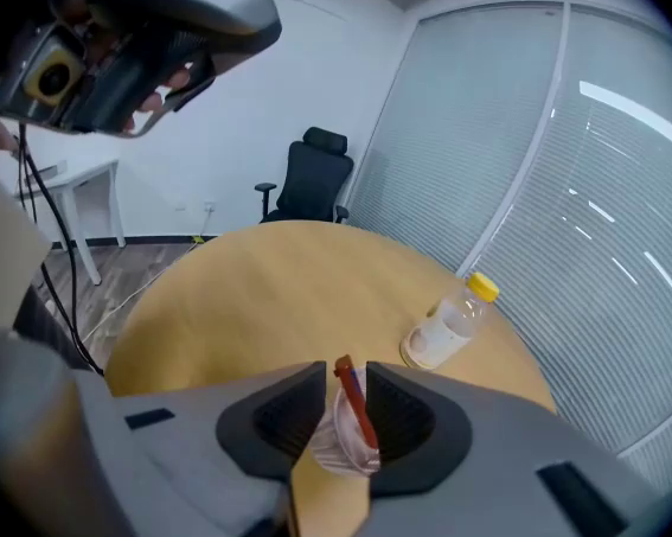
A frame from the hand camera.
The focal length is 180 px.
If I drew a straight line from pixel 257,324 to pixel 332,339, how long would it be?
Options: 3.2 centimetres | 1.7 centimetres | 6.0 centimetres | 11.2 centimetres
11.2 centimetres
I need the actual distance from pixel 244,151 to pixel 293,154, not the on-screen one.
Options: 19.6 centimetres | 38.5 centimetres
38.5 centimetres
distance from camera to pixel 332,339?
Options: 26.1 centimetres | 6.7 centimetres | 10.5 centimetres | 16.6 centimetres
26.1 centimetres
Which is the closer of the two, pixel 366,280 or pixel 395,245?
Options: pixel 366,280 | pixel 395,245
pixel 366,280
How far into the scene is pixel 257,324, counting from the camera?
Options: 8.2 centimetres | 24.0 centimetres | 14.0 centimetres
24.0 centimetres
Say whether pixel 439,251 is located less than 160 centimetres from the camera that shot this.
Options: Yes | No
Yes
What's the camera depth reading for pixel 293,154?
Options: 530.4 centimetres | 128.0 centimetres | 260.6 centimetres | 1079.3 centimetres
128.0 centimetres
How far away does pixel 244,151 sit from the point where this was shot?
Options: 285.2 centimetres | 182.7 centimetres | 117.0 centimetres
117.0 centimetres
